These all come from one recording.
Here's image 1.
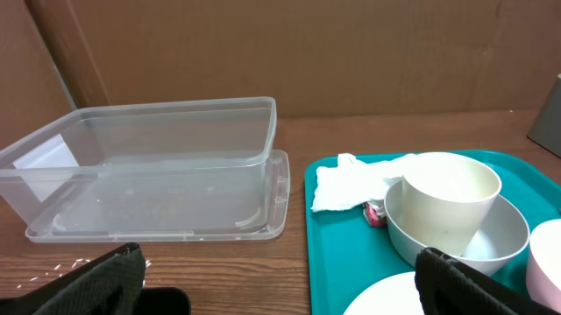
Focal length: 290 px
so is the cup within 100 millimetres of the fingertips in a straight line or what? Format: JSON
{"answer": false}
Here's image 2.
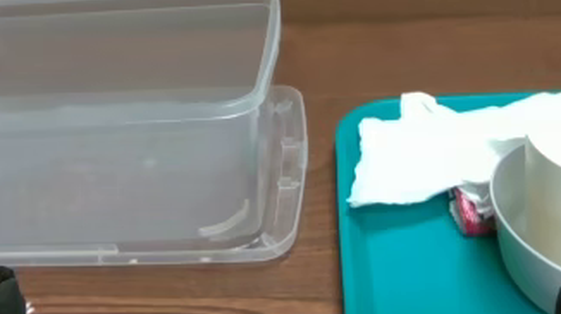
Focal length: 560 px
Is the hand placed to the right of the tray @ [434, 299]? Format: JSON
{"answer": false}
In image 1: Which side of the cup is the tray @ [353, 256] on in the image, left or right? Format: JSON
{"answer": "left"}
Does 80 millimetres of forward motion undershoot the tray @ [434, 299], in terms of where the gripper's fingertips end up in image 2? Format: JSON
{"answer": true}
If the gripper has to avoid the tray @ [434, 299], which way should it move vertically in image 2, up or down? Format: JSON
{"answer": "up"}
